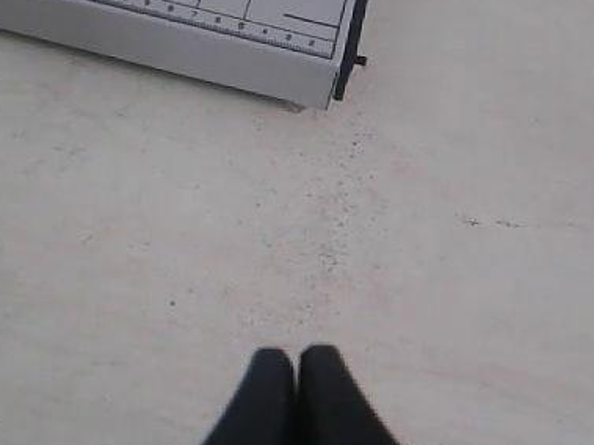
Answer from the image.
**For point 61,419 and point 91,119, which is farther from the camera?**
point 91,119

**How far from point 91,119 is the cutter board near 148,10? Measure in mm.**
54 mm

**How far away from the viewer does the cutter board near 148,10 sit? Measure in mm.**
319 mm

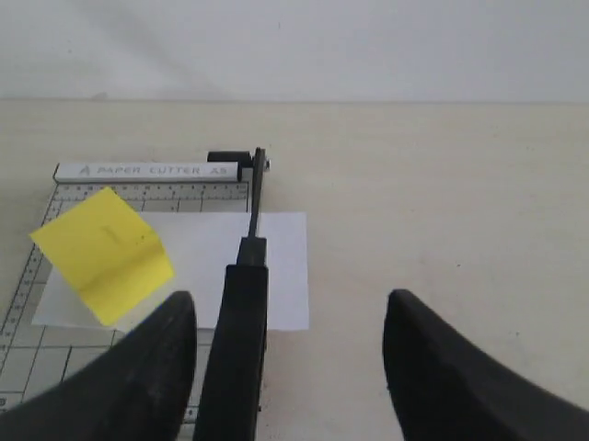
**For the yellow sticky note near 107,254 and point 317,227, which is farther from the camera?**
point 317,227

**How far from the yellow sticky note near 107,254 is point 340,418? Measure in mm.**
202 mm

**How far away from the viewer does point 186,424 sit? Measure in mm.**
293 mm

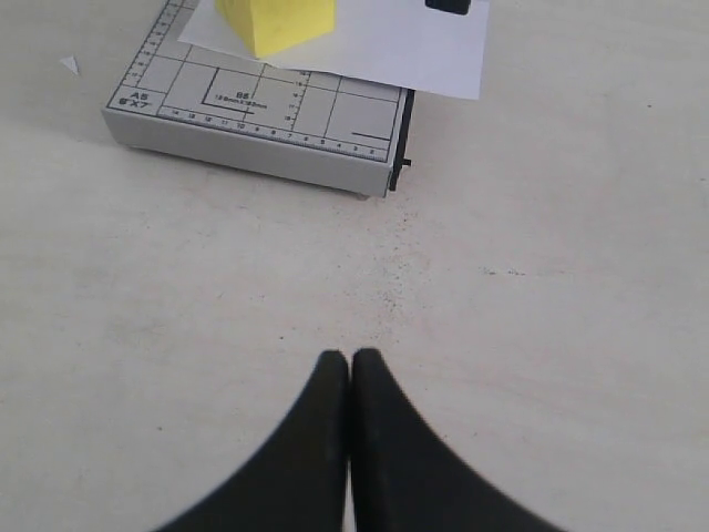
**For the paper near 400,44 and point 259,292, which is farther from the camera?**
the paper near 400,44

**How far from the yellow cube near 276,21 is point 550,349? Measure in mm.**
258 mm

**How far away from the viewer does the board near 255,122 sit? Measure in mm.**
333 mm

